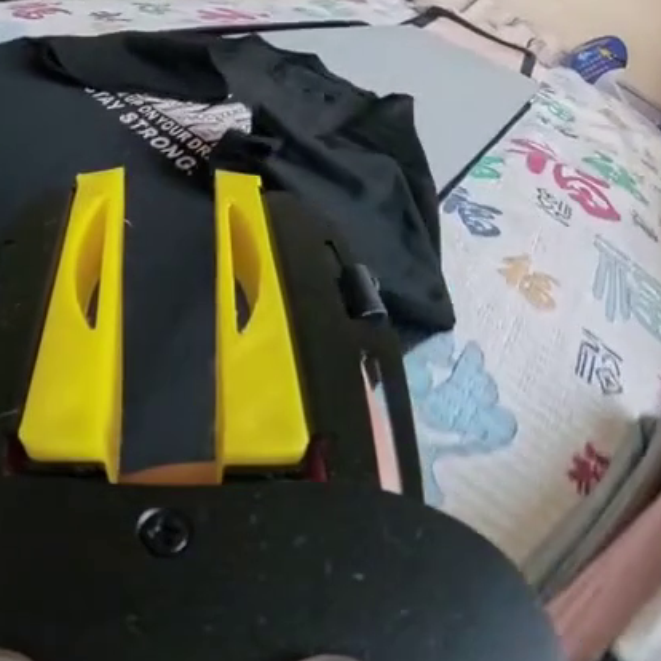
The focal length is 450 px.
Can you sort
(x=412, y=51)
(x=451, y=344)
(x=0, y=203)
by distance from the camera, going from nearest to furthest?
(x=0, y=203), (x=451, y=344), (x=412, y=51)

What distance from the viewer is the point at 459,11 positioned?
2.203 m

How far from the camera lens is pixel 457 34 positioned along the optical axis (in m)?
1.905

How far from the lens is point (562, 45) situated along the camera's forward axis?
94.58 inches

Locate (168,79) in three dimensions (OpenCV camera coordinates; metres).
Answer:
(-0.250, -0.406, 0.618)

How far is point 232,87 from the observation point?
0.702 meters

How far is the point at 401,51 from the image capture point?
129.4 cm

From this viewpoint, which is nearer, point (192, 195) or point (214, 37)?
point (192, 195)

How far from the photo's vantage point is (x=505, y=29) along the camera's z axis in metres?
2.191

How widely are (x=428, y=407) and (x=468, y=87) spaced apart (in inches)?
44.39

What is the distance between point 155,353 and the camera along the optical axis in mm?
360

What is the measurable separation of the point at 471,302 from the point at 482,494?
23.5 centimetres

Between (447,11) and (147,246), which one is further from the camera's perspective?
(447,11)

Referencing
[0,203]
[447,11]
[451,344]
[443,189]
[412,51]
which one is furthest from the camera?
[447,11]

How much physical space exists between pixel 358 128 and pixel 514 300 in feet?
1.251

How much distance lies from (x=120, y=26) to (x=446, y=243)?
36.05 inches

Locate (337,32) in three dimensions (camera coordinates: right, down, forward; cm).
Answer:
(7.8, -91.2, 123.4)

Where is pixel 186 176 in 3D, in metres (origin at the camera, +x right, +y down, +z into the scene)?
(-0.170, -0.182, 0.499)

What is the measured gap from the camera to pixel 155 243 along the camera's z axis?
423 millimetres

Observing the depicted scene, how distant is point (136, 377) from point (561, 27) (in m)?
3.268

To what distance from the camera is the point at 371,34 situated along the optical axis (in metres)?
1.362

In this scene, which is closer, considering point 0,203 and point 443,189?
point 0,203

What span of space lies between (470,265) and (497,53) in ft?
6.122
